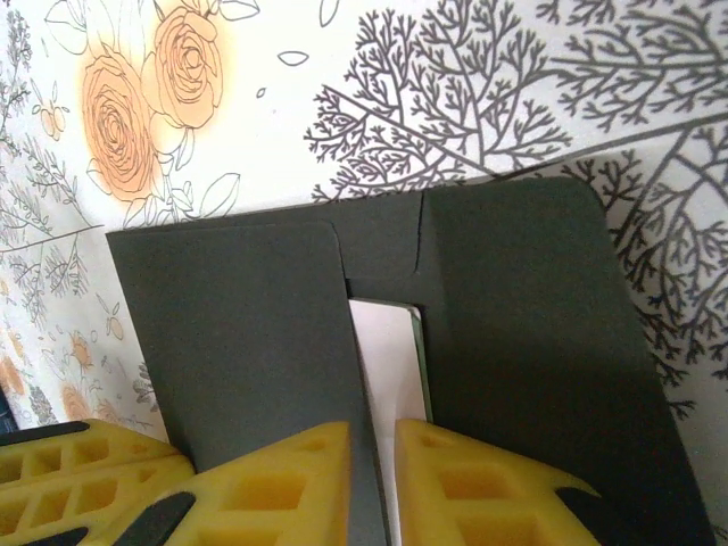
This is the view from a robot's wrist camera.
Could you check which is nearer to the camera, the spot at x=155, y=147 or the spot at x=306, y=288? The spot at x=306, y=288, I think.
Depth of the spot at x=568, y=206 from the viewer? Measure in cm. Depth: 6.1cm.
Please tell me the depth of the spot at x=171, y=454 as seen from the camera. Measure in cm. Close to 15.7cm.
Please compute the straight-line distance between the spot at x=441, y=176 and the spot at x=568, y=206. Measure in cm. The distance is about 2.0cm.
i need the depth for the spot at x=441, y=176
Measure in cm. The spot at x=441, y=176 sits about 7.3cm away.
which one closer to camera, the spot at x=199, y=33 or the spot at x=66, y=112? Going with the spot at x=199, y=33.
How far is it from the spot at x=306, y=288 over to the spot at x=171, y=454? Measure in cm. Straight line: 10.3cm.
